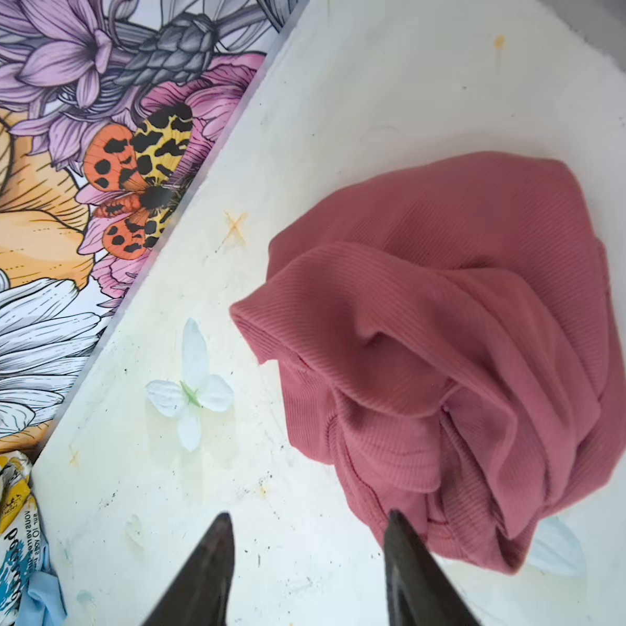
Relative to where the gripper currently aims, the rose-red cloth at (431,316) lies 4 cm to the right and 4 cm up.
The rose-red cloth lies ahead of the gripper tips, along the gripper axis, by 4 cm.
